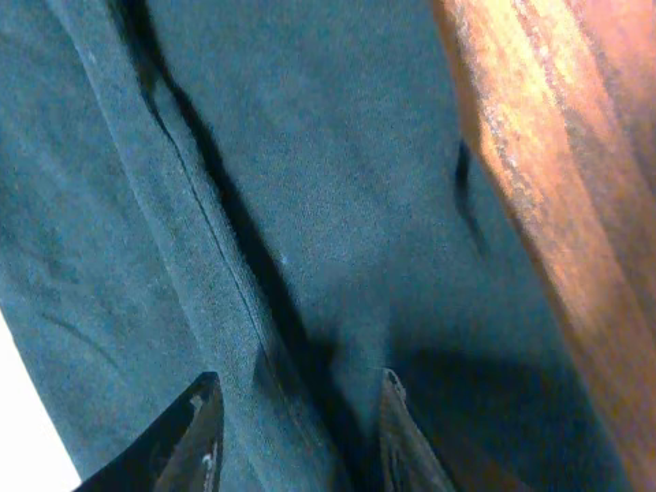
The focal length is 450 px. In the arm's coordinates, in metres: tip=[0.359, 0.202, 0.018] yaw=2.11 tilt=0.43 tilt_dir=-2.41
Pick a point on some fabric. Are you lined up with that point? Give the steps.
Fabric: pixel (190, 152)
Where the gripper would land: (303, 380)
Offset right in the picture ≈ -0.031 m
Offset up in the picture ≈ 0.058 m
Picture right, in the arm's axes = (cos(yaw), sin(yaw)) = (cos(2.11), sin(2.11)) = (-0.513, 0.858)
Picture up, in the arm's axes = (-sin(yaw), cos(yaw)) = (-0.858, -0.513)
Move = offset right × picture right + offset up × picture up = -0.031 × (-0.513, 0.858) + 0.058 × (-0.858, -0.513) = (-0.034, -0.056) m
Target = tip + move = (0.359, 0.202) + (-0.034, -0.056) = (0.325, 0.146) m
Length of the move = √((-0.034)² + (-0.056)²) = 0.066 m
Lined up (within 0.02 m)? 0.066 ≥ 0.02, so no
